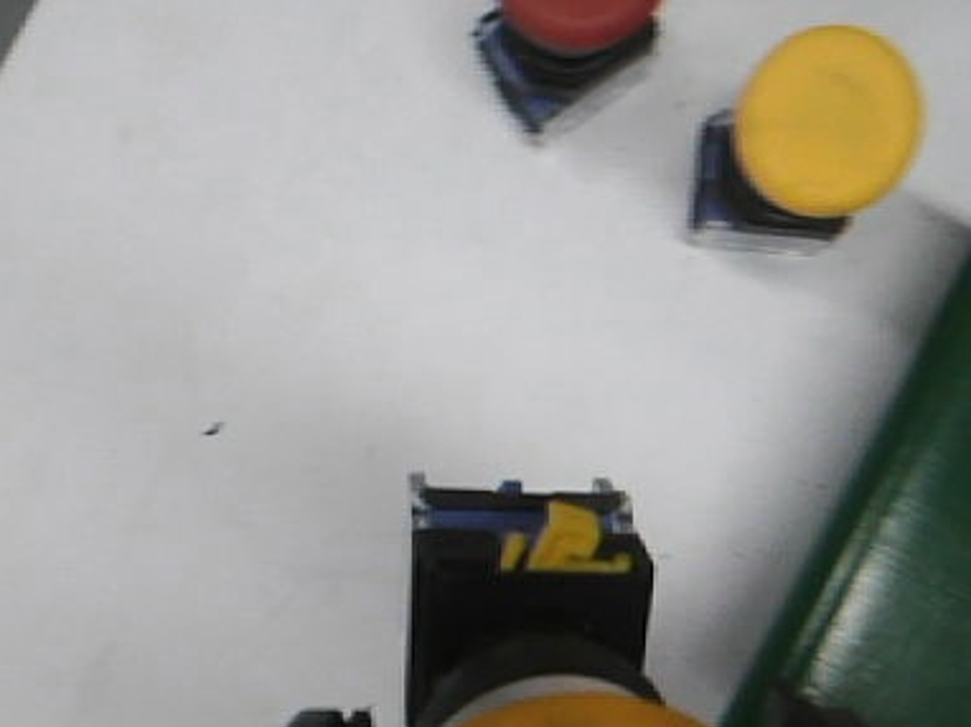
Input: Does a 7.9 centimetres opening suffice to grasp the yellow button at column 827, row 118 across its width?
Output: yes
Input: Estimate the true distance between the yellow button at column 827, row 118 and the red button at column 573, row 3.
Output: about 5.7 centimetres
